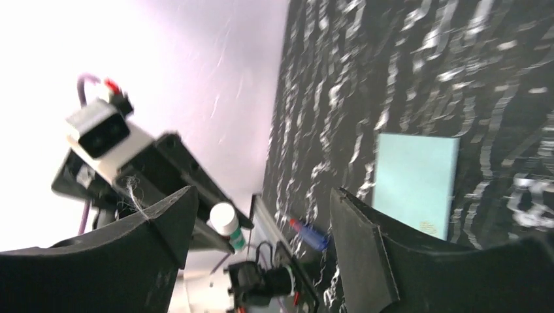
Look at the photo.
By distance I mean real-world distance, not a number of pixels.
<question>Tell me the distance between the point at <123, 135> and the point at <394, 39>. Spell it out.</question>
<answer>Thirteen inches</answer>
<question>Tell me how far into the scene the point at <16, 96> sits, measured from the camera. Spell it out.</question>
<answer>Twenty-two inches</answer>
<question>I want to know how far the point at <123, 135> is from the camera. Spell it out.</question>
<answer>Ten inches</answer>
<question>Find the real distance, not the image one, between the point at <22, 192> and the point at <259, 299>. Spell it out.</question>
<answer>Twenty-three inches</answer>
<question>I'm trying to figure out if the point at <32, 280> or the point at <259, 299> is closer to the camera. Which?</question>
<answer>The point at <32, 280></answer>
